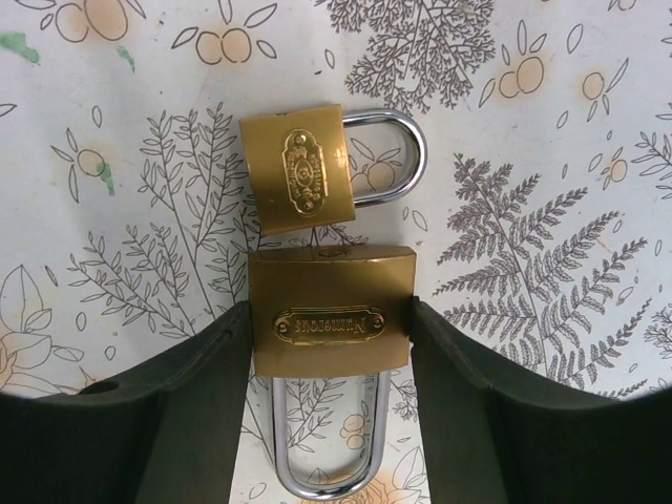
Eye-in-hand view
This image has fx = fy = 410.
- What's the distance from my viewpoint to the spot at pixel (145, 106)? Reply in plain English.
- The camera depth at the spot at pixel (145, 106) is 126 mm.
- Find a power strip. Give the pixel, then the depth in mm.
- No power strip in view, so I can't say.
- Judge whether the spot at pixel (185, 280) lies more than 70 mm away from the camera. (Y/N)
- Y.
- Is there a smaller padlock in view? (Y/N)
- Y.
- How far does the camera sit from the larger padlock? Reply in plain English.
- The depth of the larger padlock is 137 mm.
